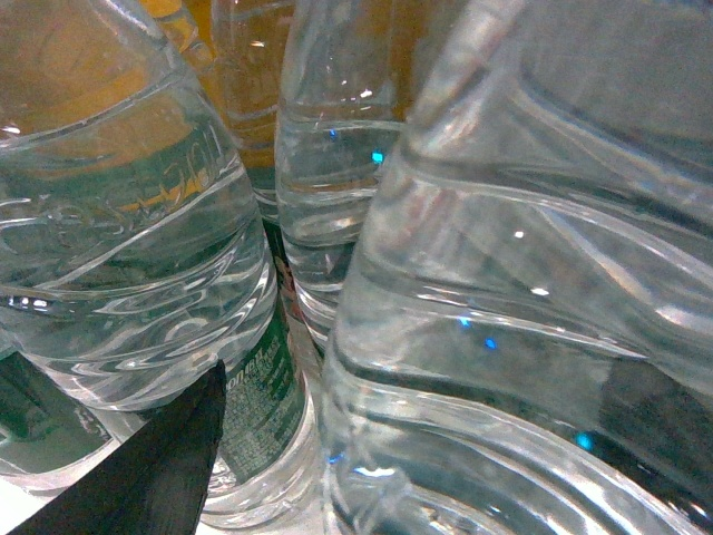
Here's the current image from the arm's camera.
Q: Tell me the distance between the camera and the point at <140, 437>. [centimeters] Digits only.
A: 8
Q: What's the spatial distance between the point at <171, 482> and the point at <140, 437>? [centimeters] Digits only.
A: 1
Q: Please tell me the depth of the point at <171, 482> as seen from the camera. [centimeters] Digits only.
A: 8
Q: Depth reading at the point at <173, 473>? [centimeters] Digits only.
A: 8
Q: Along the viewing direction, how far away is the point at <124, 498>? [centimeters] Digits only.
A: 6
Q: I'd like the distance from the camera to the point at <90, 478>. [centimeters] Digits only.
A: 7
